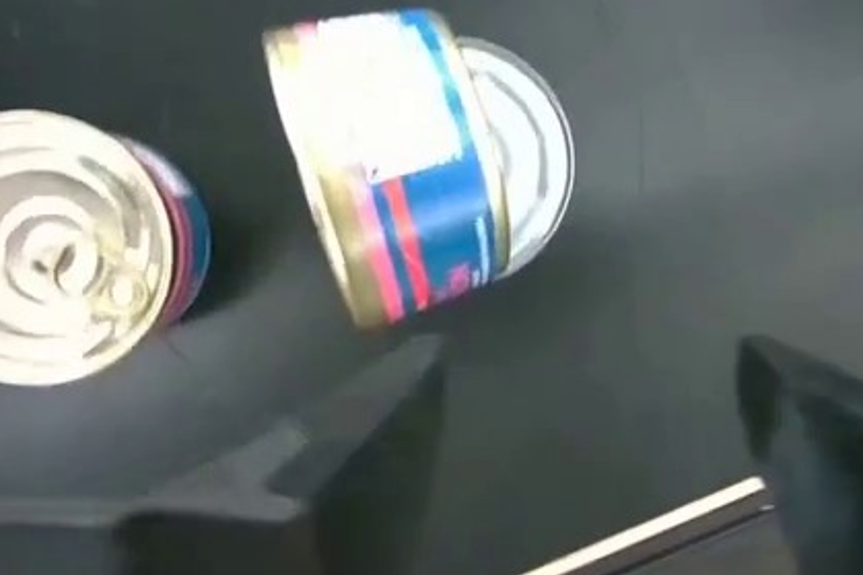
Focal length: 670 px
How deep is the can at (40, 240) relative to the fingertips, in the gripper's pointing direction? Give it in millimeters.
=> 104mm
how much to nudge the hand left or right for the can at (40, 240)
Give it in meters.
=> 0.170m left
